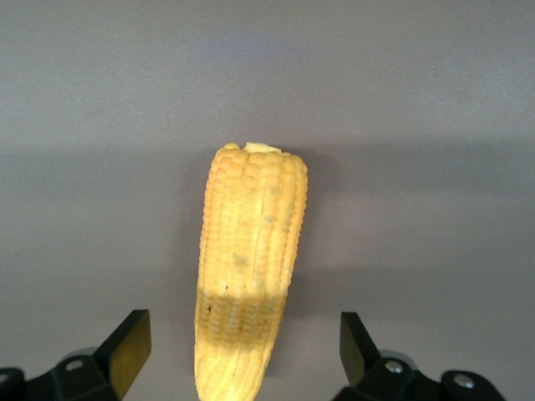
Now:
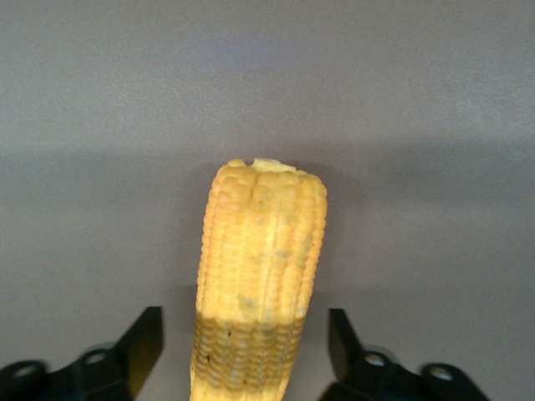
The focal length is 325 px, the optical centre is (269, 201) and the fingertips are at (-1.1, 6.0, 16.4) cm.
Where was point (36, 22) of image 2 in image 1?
[58, 27]
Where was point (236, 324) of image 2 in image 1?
[232, 279]
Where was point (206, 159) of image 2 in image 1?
[206, 144]
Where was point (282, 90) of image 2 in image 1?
[270, 84]
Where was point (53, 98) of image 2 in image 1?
[73, 92]
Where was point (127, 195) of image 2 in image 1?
[137, 177]
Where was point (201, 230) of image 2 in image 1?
[202, 203]
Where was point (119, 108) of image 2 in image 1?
[131, 100]
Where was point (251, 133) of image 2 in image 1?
[244, 121]
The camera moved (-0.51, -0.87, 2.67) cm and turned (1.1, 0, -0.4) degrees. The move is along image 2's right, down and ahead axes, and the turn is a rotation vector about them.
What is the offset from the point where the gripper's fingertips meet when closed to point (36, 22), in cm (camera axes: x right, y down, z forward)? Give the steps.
Match in image 1: (58, 27)
Lens distortion: small
Without the rotation = (58, 27) rotated by (-1.1, 0, 0.4) degrees = (61, 34)
Disparity in x = 61 - 36 = 25 px
Pixels from centre = 61 - 269 = -208 px
Depth = (focal length * move right - pixels from centre * move ahead) / disparity = (325 * (-0.51) - (-208) * 2.67) / 25 = (-165.75 - (-555.36)) / 25 = 389.61 / 25 = 15.6 cm
Right of the camera ≈ -11.3 cm
Down from the camera ≈ -8.7 cm
From the fingertips = (right, down, depth) - fingertips = (-11.3, -8.7, 15.6) - (-1.1, 6.0, 16.4) = (-10.2, -14.7, -0.8) cm
Between the fingers? no
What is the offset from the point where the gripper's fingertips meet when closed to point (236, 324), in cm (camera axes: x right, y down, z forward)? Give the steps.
Match in image 1: (232, 279)
Lens distortion: small
Without the rotation = (232, 279) rotated by (-1.1, 0, 0.4) degrees = (231, 285)
Disparity in y = 285 - 324 = -39 px
Pixels from centre = 285 - 201 = 84 px
Depth = (focal length * move down - pixels from centre * move ahead) / disparity = (325 * (-0.87) - 84 * 2.67) / (-39) = (-282.75 - 224.28) / (-39) = -507.03 / (-39) = 13.0 cm
Right of the camera = (x - centre x) * depth / focal length = (236 - 269) * 13.0 / 325 = -1.3 cm
Down from the camera = (y - centre y) * depth / focal length = (324 - 201) * 13.0 / 325 = 4.9 cm
From the fingertips = (right, down, depth) - fingertips = (-1.3, 4.9, 13.0) - (-1.1, 6.0, 16.4) = (-0.2, -1.1, -3.4) cm
Between the fingers? maybe
